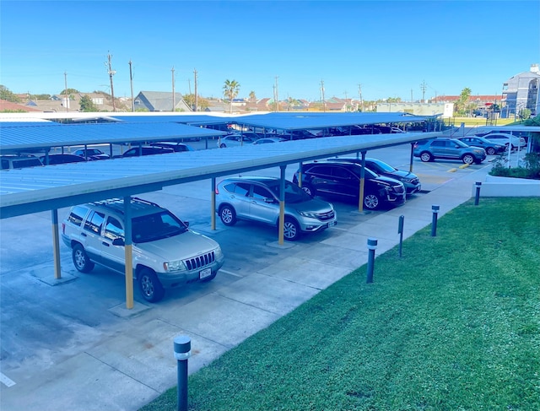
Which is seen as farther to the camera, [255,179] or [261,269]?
[255,179]

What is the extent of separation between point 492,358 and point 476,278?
3141 mm

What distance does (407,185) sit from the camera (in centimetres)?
1842

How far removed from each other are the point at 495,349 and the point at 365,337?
1.64m

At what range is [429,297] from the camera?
7855mm

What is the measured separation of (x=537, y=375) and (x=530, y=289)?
2.84 m

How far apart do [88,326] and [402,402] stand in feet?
17.8

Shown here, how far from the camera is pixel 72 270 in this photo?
10.8 meters

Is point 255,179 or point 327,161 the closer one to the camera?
point 255,179

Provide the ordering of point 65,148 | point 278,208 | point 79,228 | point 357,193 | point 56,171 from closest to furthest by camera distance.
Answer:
point 56,171 → point 79,228 → point 278,208 → point 357,193 → point 65,148

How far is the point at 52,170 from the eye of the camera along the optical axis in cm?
861

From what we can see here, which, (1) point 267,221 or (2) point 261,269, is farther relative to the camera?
(1) point 267,221

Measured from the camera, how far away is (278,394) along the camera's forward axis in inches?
212

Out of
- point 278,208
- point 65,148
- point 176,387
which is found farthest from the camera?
point 65,148

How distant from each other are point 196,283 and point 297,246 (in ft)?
12.0

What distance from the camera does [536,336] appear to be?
6129 millimetres

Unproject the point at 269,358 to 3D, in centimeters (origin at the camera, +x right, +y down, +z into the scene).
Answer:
(-1, 205, 632)

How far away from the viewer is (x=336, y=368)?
229 inches

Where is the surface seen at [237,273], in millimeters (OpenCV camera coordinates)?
(-727, 1510, 10523)

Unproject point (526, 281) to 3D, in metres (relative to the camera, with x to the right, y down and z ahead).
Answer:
(4.42, 1.31, 8.12)

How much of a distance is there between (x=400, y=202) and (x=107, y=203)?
10569mm

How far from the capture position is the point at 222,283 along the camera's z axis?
390 inches

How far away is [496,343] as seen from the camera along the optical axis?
6.09 meters
